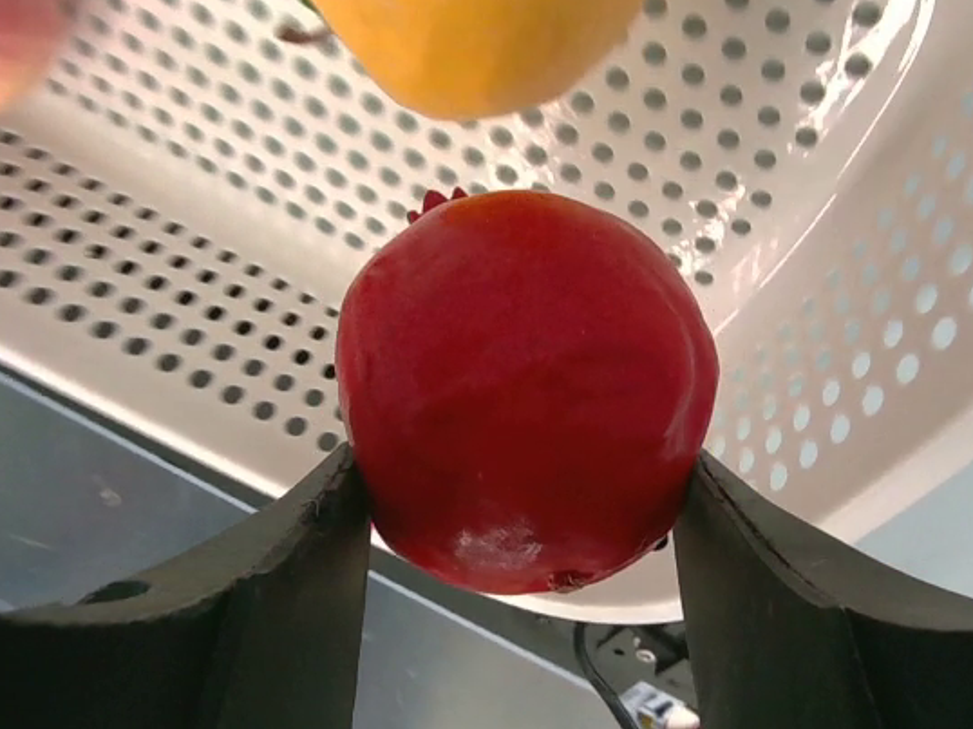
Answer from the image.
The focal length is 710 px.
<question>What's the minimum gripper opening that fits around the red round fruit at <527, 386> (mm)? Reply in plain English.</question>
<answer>The red round fruit at <527, 386> is roughly 64 millimeters across.</answer>
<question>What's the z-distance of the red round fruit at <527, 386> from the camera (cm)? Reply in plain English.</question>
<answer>From the viewpoint of this photo, the red round fruit at <527, 386> is 11.0 centimeters away.</answer>
